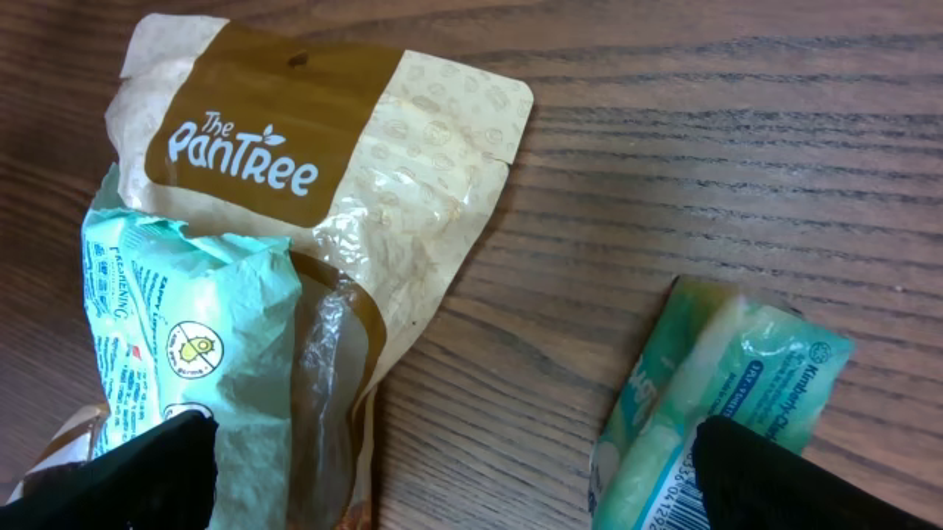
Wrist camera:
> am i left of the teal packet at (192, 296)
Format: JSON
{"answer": false}
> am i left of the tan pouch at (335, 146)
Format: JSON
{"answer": false}
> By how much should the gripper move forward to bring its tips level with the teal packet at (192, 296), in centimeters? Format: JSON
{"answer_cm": 1.7}
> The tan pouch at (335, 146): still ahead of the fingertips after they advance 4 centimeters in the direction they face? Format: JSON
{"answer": true}
